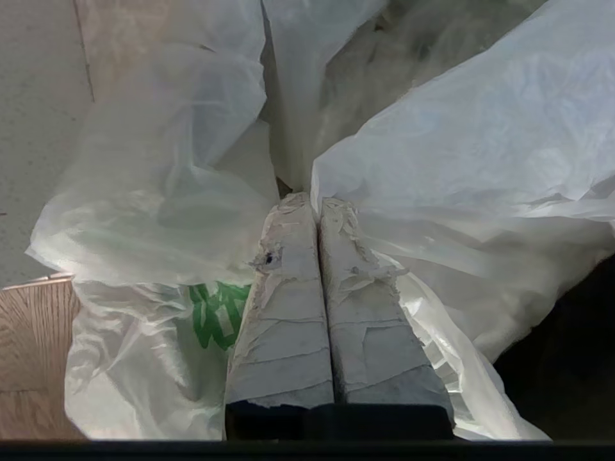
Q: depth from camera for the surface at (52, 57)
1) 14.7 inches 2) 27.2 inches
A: 1
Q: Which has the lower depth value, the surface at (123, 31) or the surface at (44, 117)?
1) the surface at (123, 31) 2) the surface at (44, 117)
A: 2
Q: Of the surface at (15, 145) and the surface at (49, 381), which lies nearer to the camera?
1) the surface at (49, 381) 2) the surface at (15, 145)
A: 2
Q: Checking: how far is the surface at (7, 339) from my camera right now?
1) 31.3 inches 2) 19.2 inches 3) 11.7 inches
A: 2
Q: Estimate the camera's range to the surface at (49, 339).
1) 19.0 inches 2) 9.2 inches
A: 1
